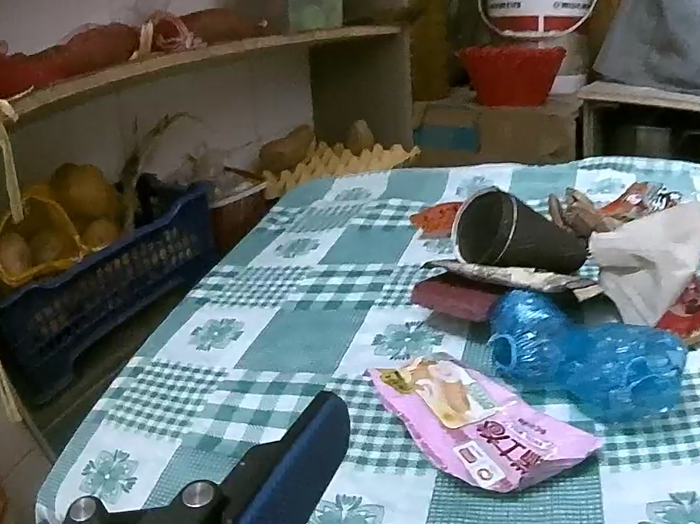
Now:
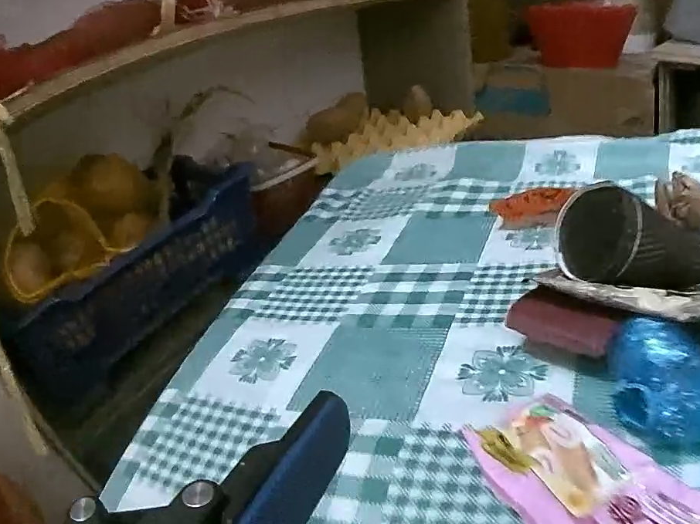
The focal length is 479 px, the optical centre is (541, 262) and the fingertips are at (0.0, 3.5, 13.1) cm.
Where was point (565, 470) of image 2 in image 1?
[444, 396]
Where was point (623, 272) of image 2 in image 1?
[501, 255]
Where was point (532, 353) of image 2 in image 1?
[433, 326]
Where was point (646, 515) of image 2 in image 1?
[508, 436]
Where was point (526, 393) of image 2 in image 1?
[424, 352]
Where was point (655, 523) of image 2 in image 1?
[515, 442]
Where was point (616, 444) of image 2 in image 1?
[490, 384]
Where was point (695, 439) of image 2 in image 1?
[558, 385]
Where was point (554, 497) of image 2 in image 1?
[432, 412]
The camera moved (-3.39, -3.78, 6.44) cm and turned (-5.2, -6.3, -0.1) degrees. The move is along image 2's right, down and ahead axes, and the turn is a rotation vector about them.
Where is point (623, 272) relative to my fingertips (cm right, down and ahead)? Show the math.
Match in image 1: (501, 255)
Lens distortion: small
Corrected for the turn = (501, 255) rotated by (5.2, 6.3, 0.1) degrees = (554, 211)
Shift in x = 554 − 623 = -69 px
Pixels from centre = 554 − 541 = 13 px
Depth = (focal length × move right − pixels from centre × move ahead) / shift = (479 × (-3.39) − 13 × 6.44) / (-69) = (-1623.81 − 83.72) / (-69) = -1707.53 / (-69) = 24.7 cm
Right of the camera = (x − centre x) × depth / focal length = (623 − 541) × 24.7 / 479 = 4.2 cm
Down from the camera = (y − centre y) × depth / focal length = (272 − 262) × 24.7 / 479 = 0.5 cm
Offset = (right, down, depth) − fingertips = (4.2, 0.5, 24.7) − (0.0, 3.5, 13.1) = (4.2, -3.0, 11.6) cm
Between the fingers? no
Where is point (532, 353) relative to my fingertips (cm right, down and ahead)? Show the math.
Match in image 1: (433, 326)
Lens distortion: small
Corrected for the turn = (433, 326) rotated by (5.2, 6.3, 0.1) degrees = (488, 281)
Shift in y = 281 − 353 = -72 px
Pixels from centre = 281 − 262 = 19 px
Depth = (focal length × move down − pixels from centre × move ahead) / shift = (479 × (-3.78) − 19 × 6.44) / (-72) = (-1810.62 − 122.36) / (-72) = -1932.98 / (-72) = 26.8 cm
Right of the camera = (x − centre x) × depth / focal length = (532 − 541) × 26.8 / 479 = -0.5 cm
Down from the camera = (y − centre y) × depth / focal length = (353 − 262) × 26.8 / 479 = 5.1 cm
Offset = (right, down, depth) − fingertips = (-0.5, 5.1, 26.8) − (0.0, 3.5, 13.1) = (-0.5, 1.6, 13.7) cm
Between the fingers? no
